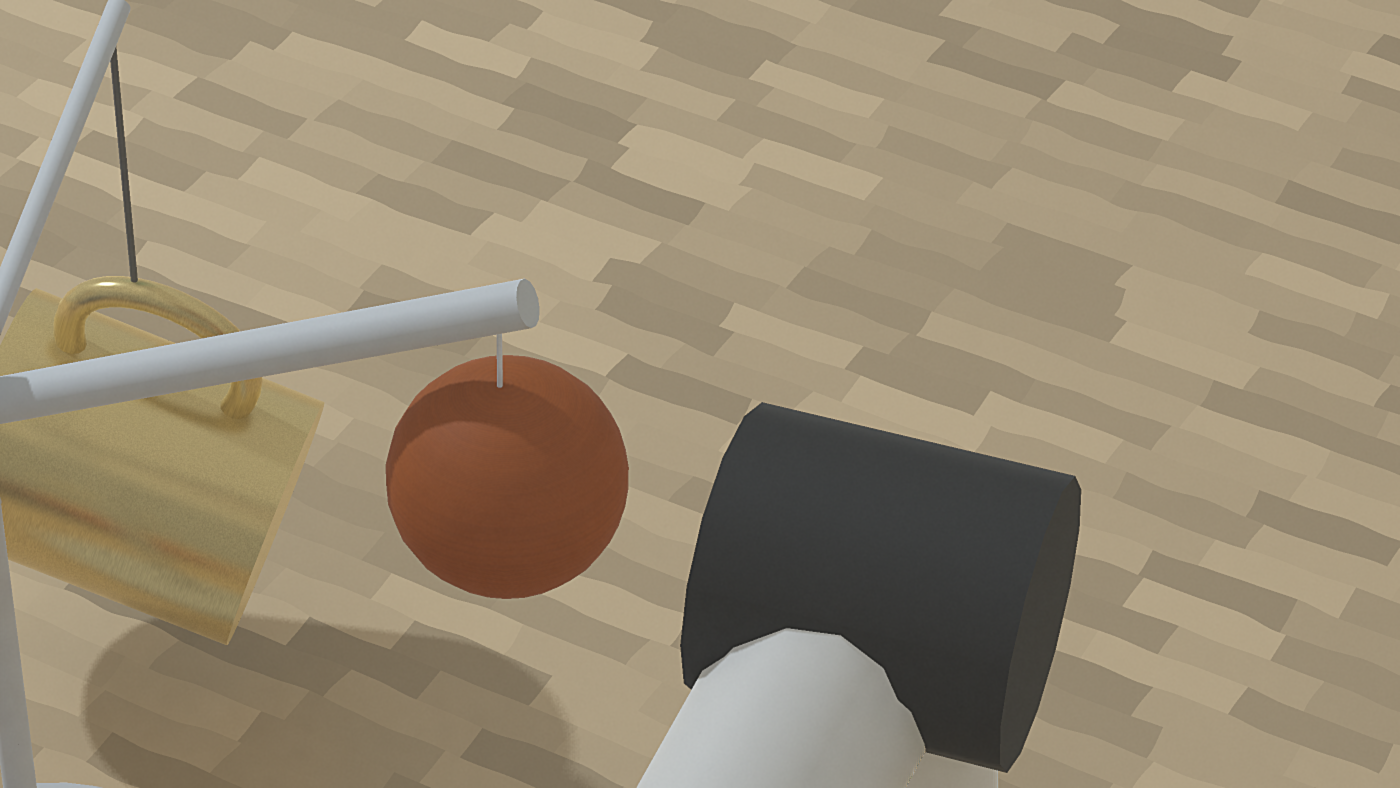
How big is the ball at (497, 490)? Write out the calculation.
Real size ≈ 6.5 cm
Edge pixels: (440, 577), (574, 376)
Size in pixels = √((574 - 440)² + (577 - 376)²) = 242 px
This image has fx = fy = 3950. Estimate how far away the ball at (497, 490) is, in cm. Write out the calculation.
Depth = focal length × real size / size in pixels = 3950 × 6.5 / 242 = 106.1 cm
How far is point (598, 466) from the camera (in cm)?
106.1
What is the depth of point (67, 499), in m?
1.25
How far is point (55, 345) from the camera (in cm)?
125.9
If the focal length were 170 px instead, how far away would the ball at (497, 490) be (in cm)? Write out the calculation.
Depth = focal length × real size / size in pixels = 170 × 6.5 / 242 = 4.6 cm
